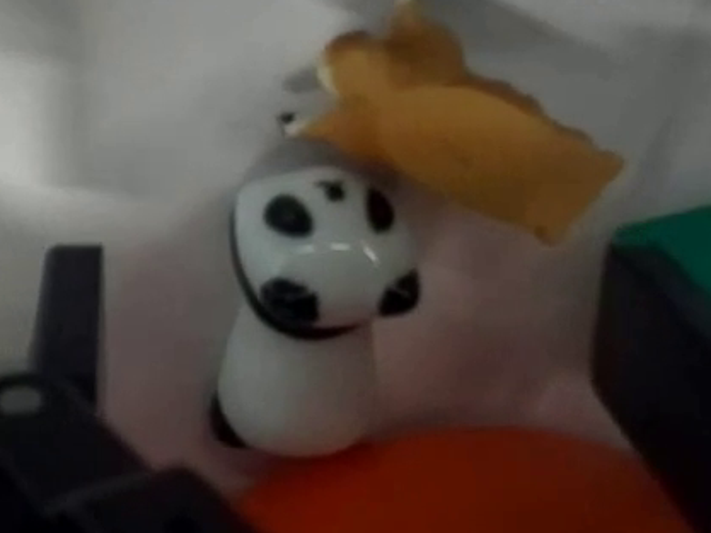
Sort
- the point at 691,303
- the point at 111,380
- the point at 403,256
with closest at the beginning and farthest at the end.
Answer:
the point at 691,303
the point at 403,256
the point at 111,380

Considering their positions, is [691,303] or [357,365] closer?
[691,303]

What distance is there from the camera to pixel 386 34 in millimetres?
169

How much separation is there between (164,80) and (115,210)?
0.88 inches

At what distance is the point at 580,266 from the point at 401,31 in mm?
57

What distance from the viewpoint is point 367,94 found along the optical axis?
0.538 ft

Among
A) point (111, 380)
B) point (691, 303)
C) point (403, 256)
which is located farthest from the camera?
point (111, 380)

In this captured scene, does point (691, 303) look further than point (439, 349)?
No

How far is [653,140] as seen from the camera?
0.196m

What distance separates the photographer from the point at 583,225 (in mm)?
202

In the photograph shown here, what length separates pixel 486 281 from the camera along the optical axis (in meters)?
0.205

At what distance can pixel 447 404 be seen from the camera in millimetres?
218

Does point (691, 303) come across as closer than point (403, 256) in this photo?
Yes

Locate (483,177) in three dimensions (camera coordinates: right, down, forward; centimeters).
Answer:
(1.7, -1.2, 17.3)

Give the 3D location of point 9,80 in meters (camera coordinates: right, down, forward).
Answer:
(-0.047, -0.025, 0.165)

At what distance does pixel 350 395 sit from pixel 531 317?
36 mm

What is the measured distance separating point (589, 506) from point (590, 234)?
41mm

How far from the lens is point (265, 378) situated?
0.614 ft

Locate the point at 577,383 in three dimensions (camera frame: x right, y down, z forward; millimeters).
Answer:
(36, 19, 222)

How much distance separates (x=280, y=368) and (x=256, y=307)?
0.010m

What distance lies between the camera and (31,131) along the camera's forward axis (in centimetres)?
17.1

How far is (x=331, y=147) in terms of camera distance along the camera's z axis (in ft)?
0.589

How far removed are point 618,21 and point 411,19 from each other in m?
0.032
